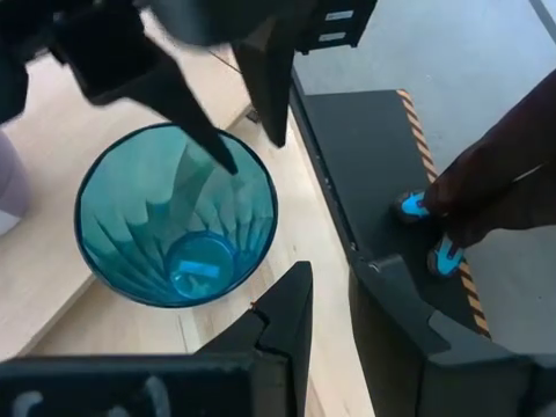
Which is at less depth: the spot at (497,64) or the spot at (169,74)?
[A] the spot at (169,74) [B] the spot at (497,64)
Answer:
A
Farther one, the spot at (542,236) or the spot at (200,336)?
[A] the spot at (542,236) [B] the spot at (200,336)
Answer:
A
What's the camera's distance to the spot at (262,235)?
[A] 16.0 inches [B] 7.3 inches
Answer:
B
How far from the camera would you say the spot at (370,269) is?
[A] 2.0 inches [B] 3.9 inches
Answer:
B
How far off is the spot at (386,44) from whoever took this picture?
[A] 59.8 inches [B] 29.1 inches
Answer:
A
